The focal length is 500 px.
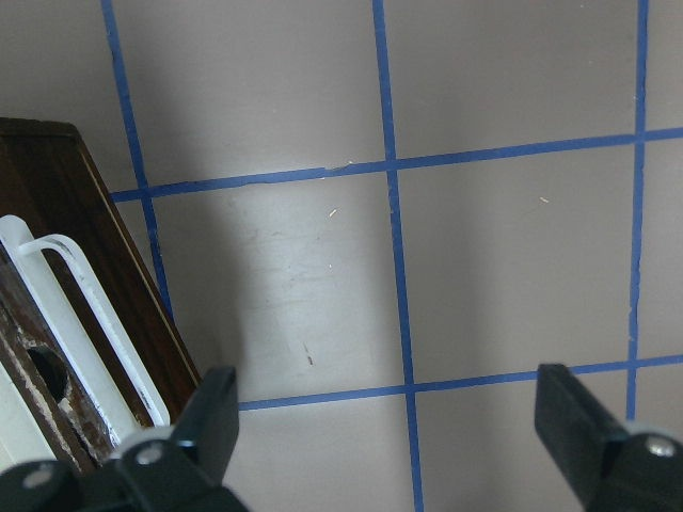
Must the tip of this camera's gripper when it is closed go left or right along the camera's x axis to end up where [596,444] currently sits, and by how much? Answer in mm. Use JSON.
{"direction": "right", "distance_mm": 42}

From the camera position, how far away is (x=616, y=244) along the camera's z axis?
496 millimetres

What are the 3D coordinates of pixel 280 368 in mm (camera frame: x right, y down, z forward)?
(-73, 119, 519)

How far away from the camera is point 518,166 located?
1.561 ft

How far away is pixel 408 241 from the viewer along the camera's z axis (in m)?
0.490

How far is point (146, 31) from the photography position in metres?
0.440

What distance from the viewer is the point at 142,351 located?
430 millimetres

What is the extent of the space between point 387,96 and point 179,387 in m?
0.334

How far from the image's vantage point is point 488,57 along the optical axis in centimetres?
45.2

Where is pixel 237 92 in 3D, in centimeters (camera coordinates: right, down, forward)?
(-10.2, -14.8, 45.4)

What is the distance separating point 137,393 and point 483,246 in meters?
0.336

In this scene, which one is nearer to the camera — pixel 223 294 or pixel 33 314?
pixel 33 314

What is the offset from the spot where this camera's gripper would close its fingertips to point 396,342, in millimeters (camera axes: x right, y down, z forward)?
(37, 53, 356)

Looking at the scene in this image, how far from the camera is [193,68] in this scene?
448 millimetres

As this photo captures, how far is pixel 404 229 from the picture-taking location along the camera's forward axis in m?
0.488

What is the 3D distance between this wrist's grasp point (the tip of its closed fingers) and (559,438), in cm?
5.4

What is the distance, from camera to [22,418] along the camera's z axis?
288mm

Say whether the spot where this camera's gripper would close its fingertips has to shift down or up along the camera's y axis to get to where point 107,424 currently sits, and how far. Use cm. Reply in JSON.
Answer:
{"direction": "down", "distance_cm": 7.7}

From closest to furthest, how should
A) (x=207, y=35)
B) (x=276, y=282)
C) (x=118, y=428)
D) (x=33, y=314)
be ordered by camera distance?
(x=33, y=314) → (x=118, y=428) → (x=207, y=35) → (x=276, y=282)

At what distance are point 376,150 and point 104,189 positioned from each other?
0.842ft

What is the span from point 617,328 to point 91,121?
555mm

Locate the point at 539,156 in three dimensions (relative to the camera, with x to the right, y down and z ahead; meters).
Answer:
(0.180, -0.093, 0.474)

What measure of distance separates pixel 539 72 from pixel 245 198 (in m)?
0.296

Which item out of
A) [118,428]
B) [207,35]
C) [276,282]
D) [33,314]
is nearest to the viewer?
[33,314]

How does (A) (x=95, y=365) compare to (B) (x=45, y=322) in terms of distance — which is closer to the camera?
(B) (x=45, y=322)

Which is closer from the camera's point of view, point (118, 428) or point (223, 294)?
point (118, 428)

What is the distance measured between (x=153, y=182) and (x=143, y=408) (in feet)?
0.683
